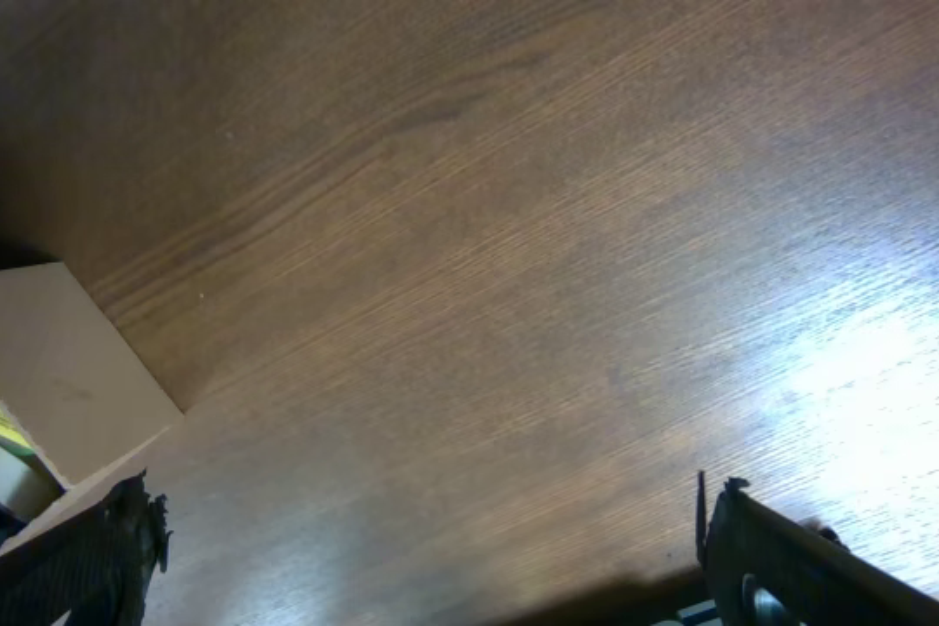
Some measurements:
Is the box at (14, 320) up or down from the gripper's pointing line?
Down.
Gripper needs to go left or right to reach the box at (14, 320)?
Left.
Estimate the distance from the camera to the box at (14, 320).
Roughly 0.323 metres.
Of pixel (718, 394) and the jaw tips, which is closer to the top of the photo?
Pixel (718, 394).
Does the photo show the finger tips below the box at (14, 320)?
Yes.
